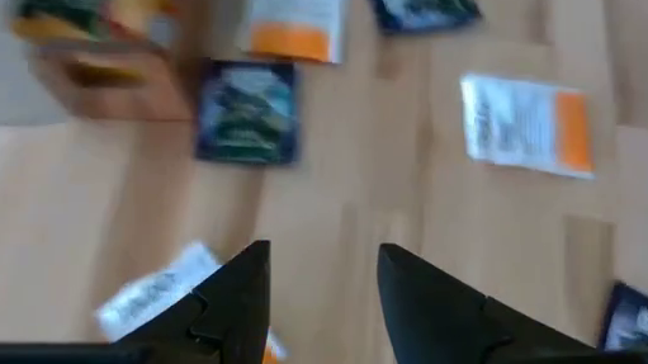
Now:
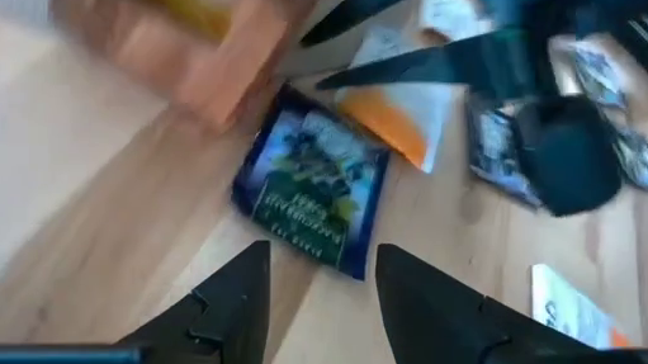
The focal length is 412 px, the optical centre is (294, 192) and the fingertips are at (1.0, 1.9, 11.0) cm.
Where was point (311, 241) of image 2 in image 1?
[255, 155]
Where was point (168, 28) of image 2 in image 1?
[119, 91]
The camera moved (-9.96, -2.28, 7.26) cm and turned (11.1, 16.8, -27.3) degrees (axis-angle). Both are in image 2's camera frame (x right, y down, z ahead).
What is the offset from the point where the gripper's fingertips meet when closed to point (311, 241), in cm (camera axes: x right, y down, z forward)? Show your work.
In image 1: (255, 155)
Lens distortion: small
Without the rotation = (255, 155) rotated by (-11.1, -16.8, 27.3) degrees = (135, 188)
Shift in x = 135 - 311 = -176 px
Pixels from centre = 135 - 294 = -159 px
Depth = (focal length * move right - pixels from centre * move ahead) / shift = (412 * (-9.96) - (-159) * 7.26) / (-176) = (-4103.52 - (-1154.34)) / (-176) = -2949.18 / (-176) = 16.8 cm
Right of the camera = (x - centre x) * depth / focal length = (311 - 294) * 16.8 / 412 = 0.7 cm
Down from the camera = (y - centre y) * depth / focal length = (241 - 192) * 16.8 / 412 = 2.0 cm
Offset = (right, down, depth) - fingertips = (0.7, 2.0, 16.8) - (1.0, 1.9, 11.0) = (-0.3, 0.1, 5.8) cm
Between the fingers? no
